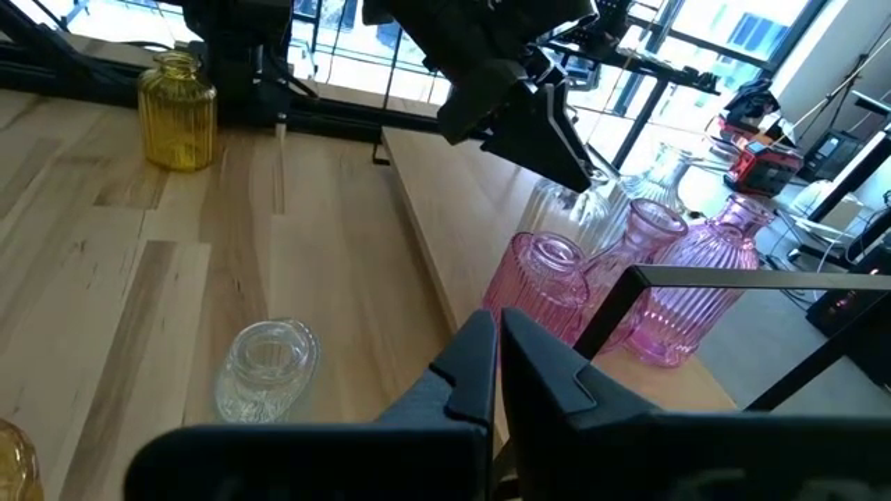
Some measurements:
Q: If the amber vase at column 177, row 98 and the pink vase at column 539, row 285 are sorted by x with reverse=False, which ends up last, the pink vase at column 539, row 285 or the amber vase at column 177, row 98?
A: The pink vase.
Q: Which way, leftward or rightward in the camera's view, must the pink vase at column 539, row 285 be slid to knock into the amber vase at column 177, row 98?
A: Leftward.
Q: In standard image coordinates, where y grows downward, which of the amber vase at column 177, row 98 or the pink vase at column 539, row 285 has the larger y value?
A: The pink vase.
Q: If the picture loses rows of pixels from its bottom, does the amber vase at column 177, row 98 outlast the pink vase at column 539, row 285?
A: Yes.
